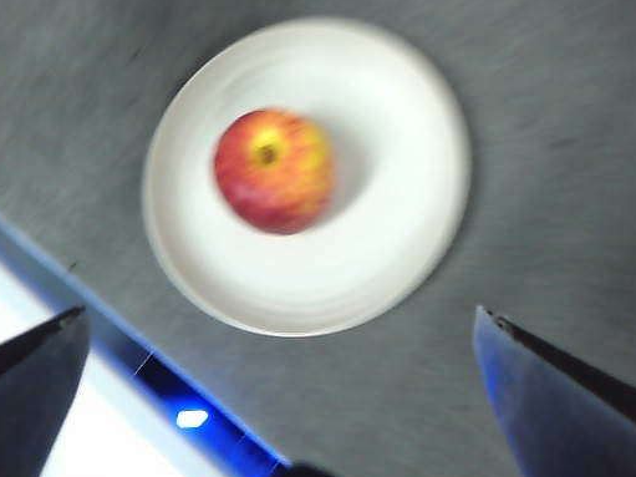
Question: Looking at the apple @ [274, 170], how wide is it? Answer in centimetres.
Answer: Around 6.6 centimetres across.

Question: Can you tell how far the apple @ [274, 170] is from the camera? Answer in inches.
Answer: Approximately 11.9 inches.

